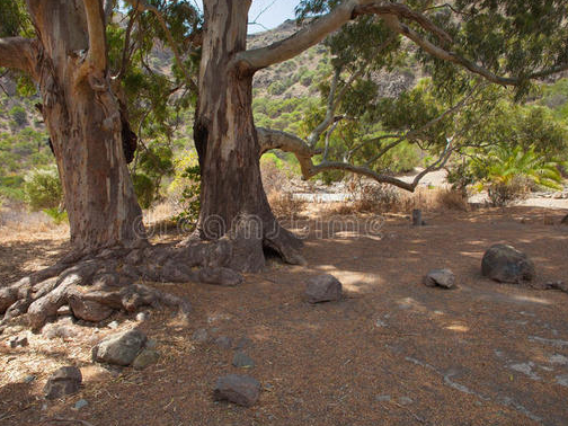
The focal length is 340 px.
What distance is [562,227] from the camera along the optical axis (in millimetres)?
5774

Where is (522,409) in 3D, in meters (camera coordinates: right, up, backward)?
(1.06, -0.88, -1.59)

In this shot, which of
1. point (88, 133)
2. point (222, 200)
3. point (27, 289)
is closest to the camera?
point (27, 289)

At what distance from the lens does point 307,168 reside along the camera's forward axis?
6182mm

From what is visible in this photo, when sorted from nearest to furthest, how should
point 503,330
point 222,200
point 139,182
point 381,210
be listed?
point 503,330 < point 222,200 < point 139,182 < point 381,210

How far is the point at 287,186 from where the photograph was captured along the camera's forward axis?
41.3 ft

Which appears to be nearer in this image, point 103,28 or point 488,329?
point 488,329

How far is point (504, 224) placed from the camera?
20.3 ft

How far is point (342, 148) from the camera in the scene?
1325 cm

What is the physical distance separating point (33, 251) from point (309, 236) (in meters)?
4.56

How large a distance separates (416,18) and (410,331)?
3470 millimetres

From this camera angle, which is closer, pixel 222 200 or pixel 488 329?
pixel 488 329

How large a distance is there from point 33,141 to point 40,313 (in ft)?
110

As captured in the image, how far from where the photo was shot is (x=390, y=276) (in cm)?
354

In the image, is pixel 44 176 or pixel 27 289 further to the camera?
pixel 44 176

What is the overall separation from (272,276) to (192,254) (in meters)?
0.90

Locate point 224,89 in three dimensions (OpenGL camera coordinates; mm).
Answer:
(-723, 1496, -4125)

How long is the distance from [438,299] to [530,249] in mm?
2268

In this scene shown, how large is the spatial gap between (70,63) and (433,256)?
4559 millimetres

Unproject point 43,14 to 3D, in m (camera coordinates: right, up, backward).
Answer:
(-2.48, 2.04, -3.39)

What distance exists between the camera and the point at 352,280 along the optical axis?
3461 mm

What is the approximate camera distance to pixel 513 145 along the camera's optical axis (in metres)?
13.3

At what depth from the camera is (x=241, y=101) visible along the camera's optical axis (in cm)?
421
